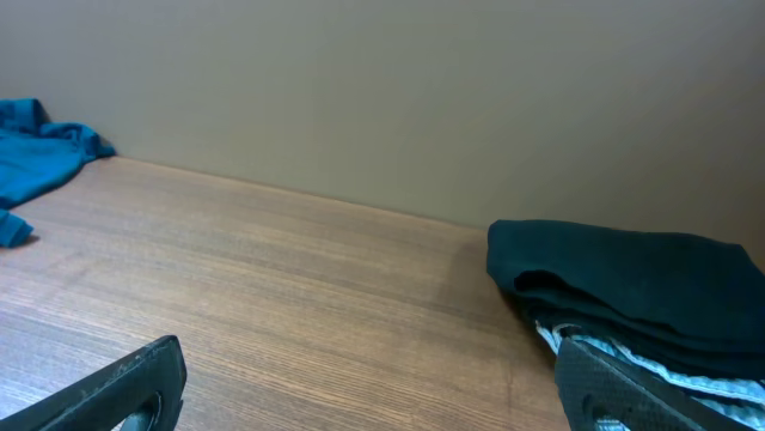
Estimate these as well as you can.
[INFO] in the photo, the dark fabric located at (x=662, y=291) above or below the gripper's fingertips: above
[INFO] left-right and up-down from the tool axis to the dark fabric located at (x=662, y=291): right by 27.1 centimeters; down by 14.9 centimeters
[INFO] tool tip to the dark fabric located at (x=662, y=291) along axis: 23.5 centimeters
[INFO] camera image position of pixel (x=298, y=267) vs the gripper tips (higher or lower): higher
